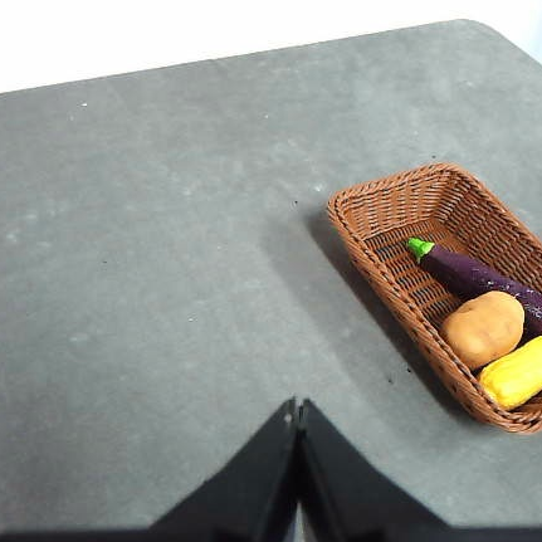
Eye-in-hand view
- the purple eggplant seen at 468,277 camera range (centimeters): 57
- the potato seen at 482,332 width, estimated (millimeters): 75
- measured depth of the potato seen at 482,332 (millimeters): 498
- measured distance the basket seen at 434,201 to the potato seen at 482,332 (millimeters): 216
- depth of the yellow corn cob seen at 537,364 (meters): 0.49
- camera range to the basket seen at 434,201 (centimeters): 66
